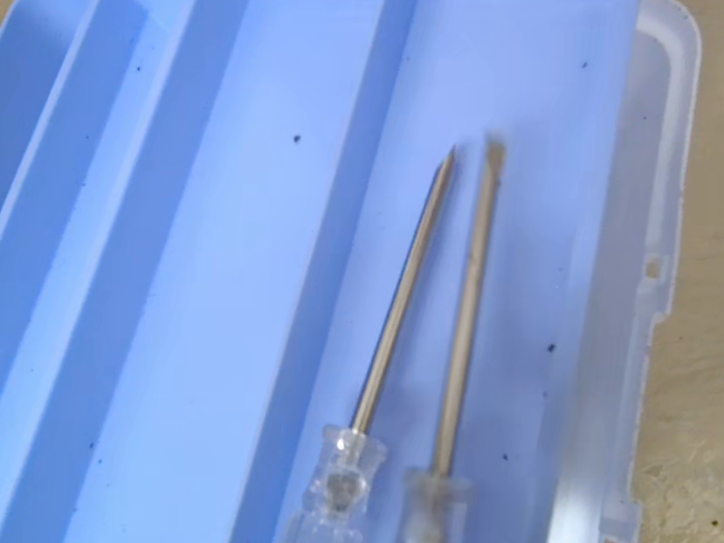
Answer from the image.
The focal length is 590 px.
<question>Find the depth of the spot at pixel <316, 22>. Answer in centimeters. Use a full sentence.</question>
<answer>The distance from the camera to the spot at pixel <316, 22> is 18.5 cm.</answer>
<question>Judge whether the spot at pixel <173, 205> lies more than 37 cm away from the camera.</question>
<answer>No</answer>
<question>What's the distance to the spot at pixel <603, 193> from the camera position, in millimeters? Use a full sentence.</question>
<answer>The z-distance from the camera to the spot at pixel <603, 193> is 118 mm.</answer>
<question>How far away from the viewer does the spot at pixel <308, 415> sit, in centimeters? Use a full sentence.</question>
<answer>In camera coordinates, the spot at pixel <308, 415> has a depth of 14.6 cm.</answer>
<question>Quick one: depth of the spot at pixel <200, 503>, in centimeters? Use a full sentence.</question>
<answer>The spot at pixel <200, 503> is at a depth of 14.9 cm.</answer>
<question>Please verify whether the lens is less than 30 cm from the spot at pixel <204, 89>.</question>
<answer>Yes</answer>
